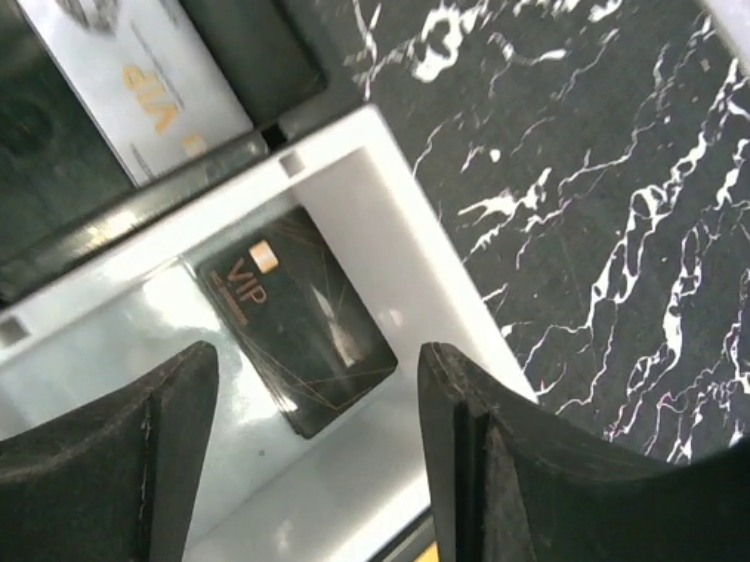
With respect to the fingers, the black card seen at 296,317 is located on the left.
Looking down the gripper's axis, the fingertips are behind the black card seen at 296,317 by 6.8 cm.
